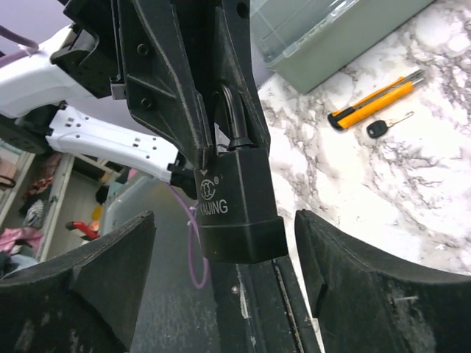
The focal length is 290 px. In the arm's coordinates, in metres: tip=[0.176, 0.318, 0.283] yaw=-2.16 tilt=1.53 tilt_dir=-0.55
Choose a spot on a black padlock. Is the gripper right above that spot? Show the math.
Black padlock: pixel (237, 209)
Going straight down, the gripper lands at: (226, 216)
Gap right in the image ≈ 0.023 m
Gap up in the image ≈ -0.013 m, ignoring height (the point only appears above the landing spot because of the viewpoint)
Image right, in the arm's axes = (cos(yaw), sin(yaw)) = (cos(-2.16), sin(-2.16)) = (-0.556, -0.831)
Image up, in the arm's axes = (-sin(yaw), cos(yaw)) = (0.831, -0.556)
Move = gap right × image right + gap up × image up = 0.023 × (-0.556, -0.831) + (-0.013) × (0.831, -0.556) = (-0.024, -0.012) m
Target = tip + move = (0.176, 0.318) + (-0.024, -0.012) = (0.152, 0.306) m
Distance to move = √((-0.024)² + (-0.012)²) = 0.027 m
Lined up (within 0.02 m)? 0.027 ≥ 0.02, so no
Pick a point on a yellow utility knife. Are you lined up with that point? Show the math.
Yellow utility knife: pixel (377, 99)
Going straight down, the gripper lands at: (226, 216)
Gap right in the image ≈ 0.078 m
Gap up in the image ≈ 0.277 m
Image right, in the arm's axes = (cos(yaw), sin(yaw)) = (cos(-2.16), sin(-2.16)) = (-0.556, -0.831)
Image up, in the arm's axes = (-sin(yaw), cos(yaw)) = (0.831, -0.556)
Move = gap right × image right + gap up × image up = 0.078 × (-0.556, -0.831) + 0.277 × (0.831, -0.556) = (0.187, -0.219) m
Target = tip + move = (0.176, 0.318) + (0.187, -0.219) = (0.363, 0.099) m
Distance to move = √(0.187² + (-0.219)²) = 0.288 m
Lined up (within 0.02 m)? 0.288 ≥ 0.02, so no
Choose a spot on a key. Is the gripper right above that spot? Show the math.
Key: pixel (383, 127)
Going straight down, the gripper lands at: (226, 216)
Gap right in the image ≈ 0.069 m
Gap up in the image ≈ 0.232 m
Image right, in the arm's axes = (cos(yaw), sin(yaw)) = (cos(-2.16), sin(-2.16)) = (-0.556, -0.831)
Image up, in the arm's axes = (-sin(yaw), cos(yaw)) = (0.831, -0.556)
Move = gap right × image right + gap up × image up = 0.069 × (-0.556, -0.831) + 0.232 × (0.831, -0.556) = (0.154, -0.186) m
Target = tip + move = (0.176, 0.318) + (0.154, -0.186) = (0.330, 0.132) m
Distance to move = √(0.154² + (-0.186)²) = 0.241 m
Lined up (within 0.02 m)? 0.241 ≥ 0.02, so no
